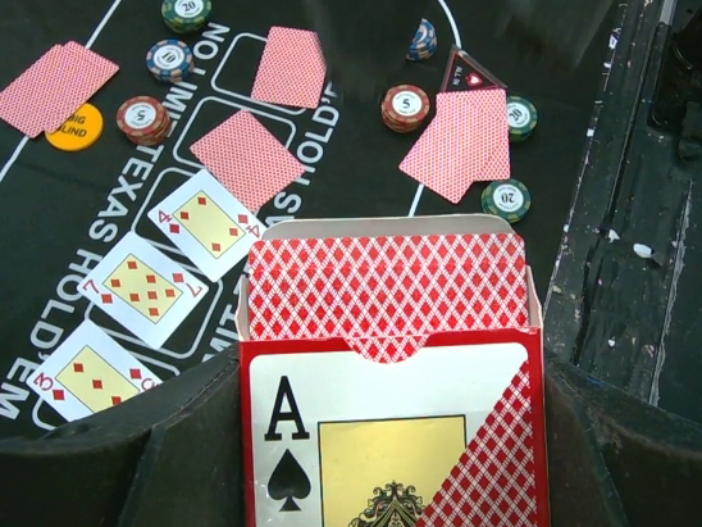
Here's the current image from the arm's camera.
Between the red-backed card at pixel 291,66 and the yellow chip at pixel 81,130, what's the distance? Answer in a sentence.

I'd say 19.6cm.

Looking at this photo, what's the depth of the yellow chip at pixel 81,130? Tell me briefly.

Depth: 44.0cm.

Depth reading at the red-backed card at pixel 291,66? Tell me briefly.

47.7cm from the camera.

longest dimension the yellow chip at pixel 81,130
Answer in a sentence.

It comes to about 4.6cm.

